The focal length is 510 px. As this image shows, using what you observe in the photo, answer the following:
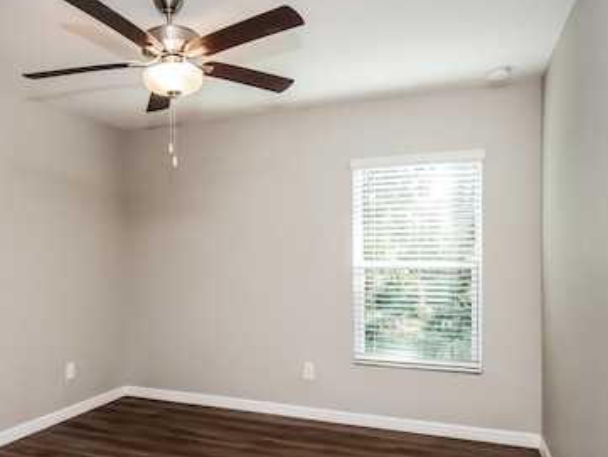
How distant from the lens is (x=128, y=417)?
420 cm

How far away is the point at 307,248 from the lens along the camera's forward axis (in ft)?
14.3

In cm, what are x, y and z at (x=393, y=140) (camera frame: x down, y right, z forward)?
(-68, 68, 418)

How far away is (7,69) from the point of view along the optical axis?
330 centimetres

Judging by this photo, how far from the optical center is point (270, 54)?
3.21m

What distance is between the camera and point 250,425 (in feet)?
13.3

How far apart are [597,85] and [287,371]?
3.08 metres

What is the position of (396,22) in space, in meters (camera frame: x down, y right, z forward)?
(-1.09, 0.48, 2.87)

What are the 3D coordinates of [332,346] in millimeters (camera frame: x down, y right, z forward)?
(984, 225, 4246)

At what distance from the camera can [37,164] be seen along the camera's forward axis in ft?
12.9

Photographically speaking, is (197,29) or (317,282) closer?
(197,29)

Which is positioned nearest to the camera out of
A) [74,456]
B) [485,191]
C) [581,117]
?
[581,117]

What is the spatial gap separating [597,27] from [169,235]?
3657 mm

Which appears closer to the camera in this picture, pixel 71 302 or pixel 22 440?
pixel 22 440

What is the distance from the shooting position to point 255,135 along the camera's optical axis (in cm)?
456

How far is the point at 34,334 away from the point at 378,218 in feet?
9.49

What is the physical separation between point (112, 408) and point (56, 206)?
1867 millimetres

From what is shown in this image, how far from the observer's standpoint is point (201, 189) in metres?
4.72

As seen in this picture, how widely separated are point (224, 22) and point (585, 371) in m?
2.46

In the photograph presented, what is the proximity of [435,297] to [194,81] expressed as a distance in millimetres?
2592

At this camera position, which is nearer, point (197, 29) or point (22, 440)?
point (197, 29)

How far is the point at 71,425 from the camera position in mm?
3957

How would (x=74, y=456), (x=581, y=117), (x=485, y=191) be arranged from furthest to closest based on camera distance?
(x=485, y=191)
(x=74, y=456)
(x=581, y=117)
